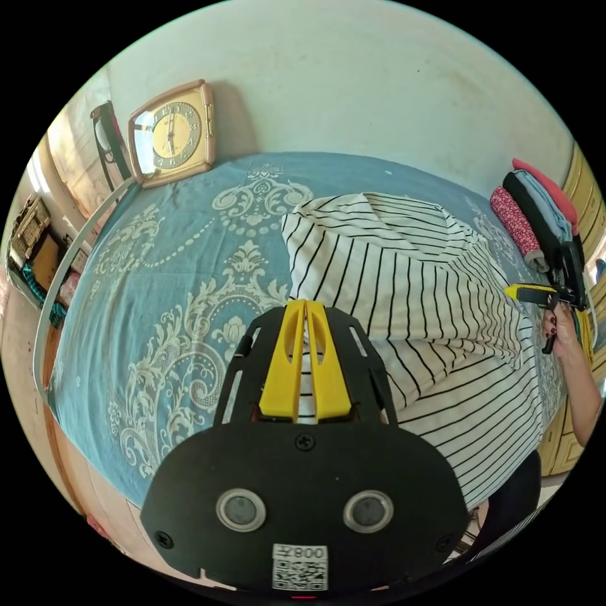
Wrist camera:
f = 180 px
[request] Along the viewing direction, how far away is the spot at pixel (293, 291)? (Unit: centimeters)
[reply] 27.3 cm
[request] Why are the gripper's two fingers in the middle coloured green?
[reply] They're yellow, not green.
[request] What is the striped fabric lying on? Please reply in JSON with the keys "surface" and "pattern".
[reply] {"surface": "bed with a blue cover", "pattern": "pale ornate floral design"}
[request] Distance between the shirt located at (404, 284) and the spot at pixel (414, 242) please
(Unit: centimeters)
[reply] 15.4 cm
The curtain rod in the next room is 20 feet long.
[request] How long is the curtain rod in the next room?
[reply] 20 feet
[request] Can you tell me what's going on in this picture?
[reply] A gripper with yellow fingers faces a striped piece of fabric spread on a patterned cloth, while a person's hand holds another yellow and black gripper at the right, near a stack of folded fabric.
